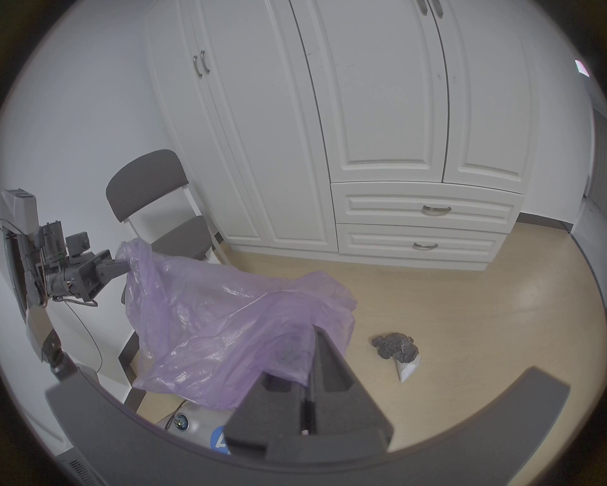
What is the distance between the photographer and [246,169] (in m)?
0.655

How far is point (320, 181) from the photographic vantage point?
595 mm

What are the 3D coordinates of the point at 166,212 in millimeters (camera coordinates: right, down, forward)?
(-878, -200, 849)

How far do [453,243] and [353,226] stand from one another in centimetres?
44.9

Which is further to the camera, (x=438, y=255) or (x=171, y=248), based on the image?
(x=438, y=255)

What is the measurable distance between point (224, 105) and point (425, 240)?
97.9cm

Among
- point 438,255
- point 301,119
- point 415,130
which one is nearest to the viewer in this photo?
point 415,130

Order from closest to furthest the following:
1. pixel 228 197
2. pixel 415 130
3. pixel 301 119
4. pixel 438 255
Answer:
pixel 415 130 < pixel 301 119 < pixel 438 255 < pixel 228 197

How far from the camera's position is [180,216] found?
0.945 meters

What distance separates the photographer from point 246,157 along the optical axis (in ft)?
2.023

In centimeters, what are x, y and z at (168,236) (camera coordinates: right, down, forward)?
(-59.6, -3.1, 59.9)

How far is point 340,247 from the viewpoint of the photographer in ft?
2.575

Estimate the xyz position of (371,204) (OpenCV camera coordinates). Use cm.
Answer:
(26.0, -14.5, 58.2)

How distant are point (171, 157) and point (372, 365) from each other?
1151 millimetres

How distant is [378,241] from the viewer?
0.683 meters

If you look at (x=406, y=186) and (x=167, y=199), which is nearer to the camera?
(x=406, y=186)

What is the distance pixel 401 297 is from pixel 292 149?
74.3 cm

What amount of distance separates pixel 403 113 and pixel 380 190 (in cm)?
26.1

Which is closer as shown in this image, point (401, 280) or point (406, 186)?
point (406, 186)

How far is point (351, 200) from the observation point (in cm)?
59.9

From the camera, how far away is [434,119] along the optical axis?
1.058ft

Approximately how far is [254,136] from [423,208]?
68.5cm

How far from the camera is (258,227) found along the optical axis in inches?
34.97
